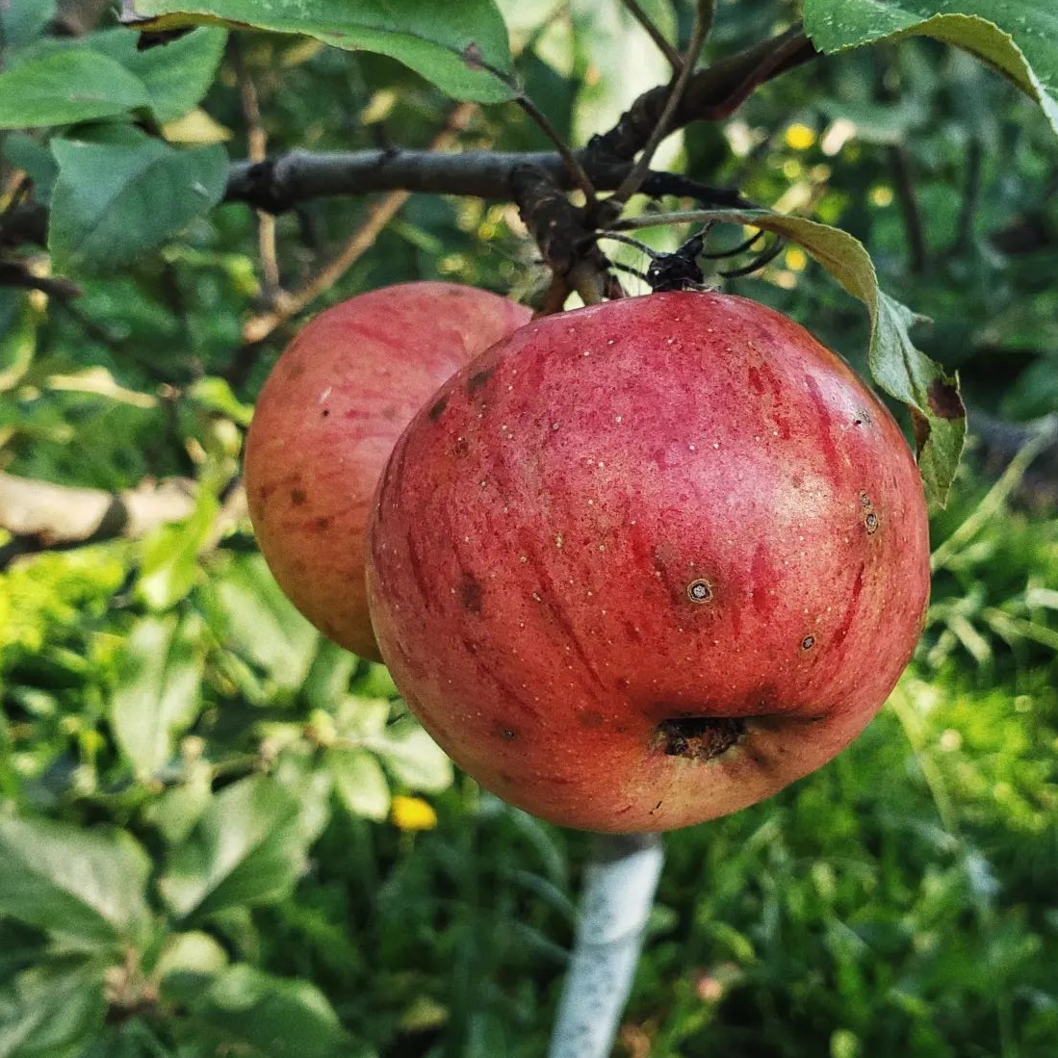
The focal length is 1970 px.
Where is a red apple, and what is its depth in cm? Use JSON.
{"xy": [648, 563], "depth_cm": 25.8}
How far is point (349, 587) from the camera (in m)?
0.313
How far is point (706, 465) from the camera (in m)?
0.259
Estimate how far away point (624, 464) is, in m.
0.258
